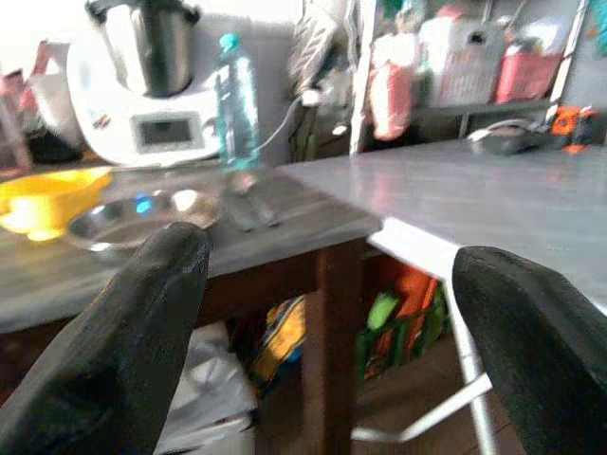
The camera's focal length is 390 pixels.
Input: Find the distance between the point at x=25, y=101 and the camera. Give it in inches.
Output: about 30.4 in
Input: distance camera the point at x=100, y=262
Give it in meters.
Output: about 0.378 m
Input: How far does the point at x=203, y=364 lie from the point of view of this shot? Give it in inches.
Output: about 32.9 in
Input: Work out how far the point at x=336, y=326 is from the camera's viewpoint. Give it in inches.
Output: about 20.8 in
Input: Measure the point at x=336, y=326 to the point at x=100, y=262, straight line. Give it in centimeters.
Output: about 30.6 cm
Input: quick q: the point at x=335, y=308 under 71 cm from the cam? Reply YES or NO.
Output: YES
